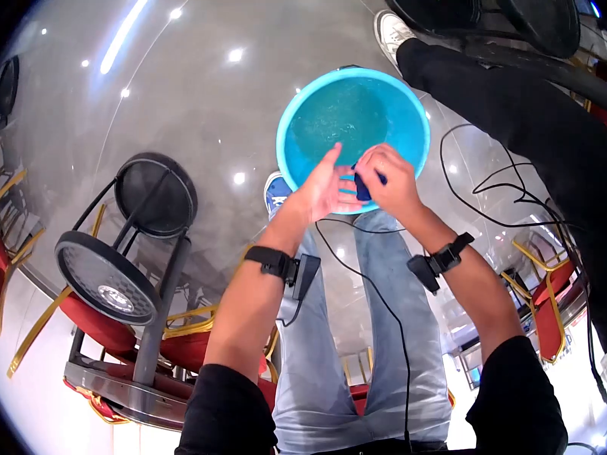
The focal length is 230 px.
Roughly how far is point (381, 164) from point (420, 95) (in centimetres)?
51.2

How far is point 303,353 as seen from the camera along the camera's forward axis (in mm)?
421

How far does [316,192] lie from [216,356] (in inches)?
10.99

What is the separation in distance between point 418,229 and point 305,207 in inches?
7.21

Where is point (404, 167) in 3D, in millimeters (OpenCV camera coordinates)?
(148, -89, 313)

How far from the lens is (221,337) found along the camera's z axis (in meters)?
0.264

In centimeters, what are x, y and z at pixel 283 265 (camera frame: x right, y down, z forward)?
(-2.7, 5.2, 32.1)

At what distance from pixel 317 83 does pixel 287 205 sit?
219mm

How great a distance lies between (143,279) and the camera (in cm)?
43.4

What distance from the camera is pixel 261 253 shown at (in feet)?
1.055

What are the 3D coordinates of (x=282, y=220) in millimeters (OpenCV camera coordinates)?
(-30, -10, 340)

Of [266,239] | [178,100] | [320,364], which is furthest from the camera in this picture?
[178,100]

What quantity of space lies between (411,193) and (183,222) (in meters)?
0.758

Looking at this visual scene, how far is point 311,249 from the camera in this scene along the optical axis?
73.4cm

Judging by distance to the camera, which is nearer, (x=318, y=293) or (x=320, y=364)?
(x=320, y=364)

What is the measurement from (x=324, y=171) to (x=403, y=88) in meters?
0.237

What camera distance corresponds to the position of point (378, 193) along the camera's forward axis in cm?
33.9

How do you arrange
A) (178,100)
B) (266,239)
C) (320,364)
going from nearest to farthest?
(266,239) < (320,364) < (178,100)

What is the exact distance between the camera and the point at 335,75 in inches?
13.22

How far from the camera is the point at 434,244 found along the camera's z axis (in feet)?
1.090

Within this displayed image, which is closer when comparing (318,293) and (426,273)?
(426,273)

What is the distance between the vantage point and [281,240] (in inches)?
13.10
